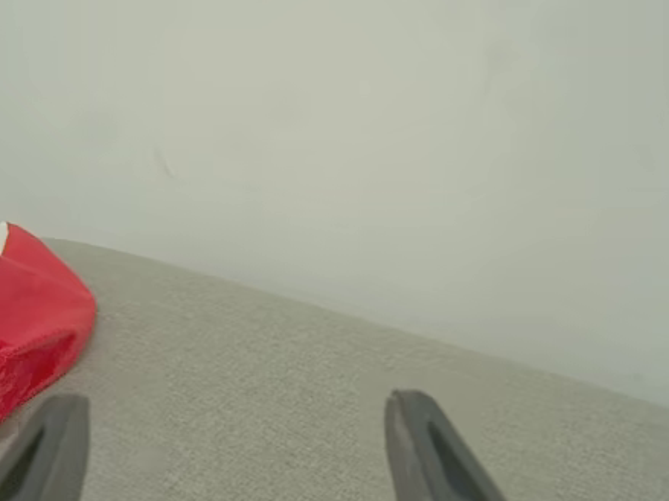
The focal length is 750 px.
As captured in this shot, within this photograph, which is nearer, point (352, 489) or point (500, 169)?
point (352, 489)

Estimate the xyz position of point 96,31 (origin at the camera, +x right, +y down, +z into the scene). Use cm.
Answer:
(-22.2, -20.4, 70.1)

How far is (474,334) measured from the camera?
1.995 feet

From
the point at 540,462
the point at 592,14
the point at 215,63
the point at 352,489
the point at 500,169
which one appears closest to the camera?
the point at 352,489

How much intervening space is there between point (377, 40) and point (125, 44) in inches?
10.06

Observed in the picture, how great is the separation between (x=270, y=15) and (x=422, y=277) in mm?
239

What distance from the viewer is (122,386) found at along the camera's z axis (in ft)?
1.234

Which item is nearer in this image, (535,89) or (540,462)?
(540,462)

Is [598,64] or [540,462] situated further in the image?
[598,64]

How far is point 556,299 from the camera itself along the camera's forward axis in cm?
56.6

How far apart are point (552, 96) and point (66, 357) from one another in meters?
0.353

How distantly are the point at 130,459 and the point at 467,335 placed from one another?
35.0cm

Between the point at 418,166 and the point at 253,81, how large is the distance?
0.518 feet

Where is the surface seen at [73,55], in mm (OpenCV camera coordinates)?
(-254, -189, 727)

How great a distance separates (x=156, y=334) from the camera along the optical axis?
0.429 m

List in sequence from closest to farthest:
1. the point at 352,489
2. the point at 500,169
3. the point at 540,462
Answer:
the point at 352,489 < the point at 540,462 < the point at 500,169

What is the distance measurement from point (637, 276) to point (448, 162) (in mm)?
153

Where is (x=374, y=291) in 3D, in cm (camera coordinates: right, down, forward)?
(3.2, 3.6, 64.4)

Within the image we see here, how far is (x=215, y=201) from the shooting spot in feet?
2.292

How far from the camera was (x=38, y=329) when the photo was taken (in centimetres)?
37.4

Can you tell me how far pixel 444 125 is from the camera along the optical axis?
56.4 cm

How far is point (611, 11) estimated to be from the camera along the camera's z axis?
0.487 meters

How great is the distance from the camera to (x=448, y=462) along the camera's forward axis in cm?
9.3
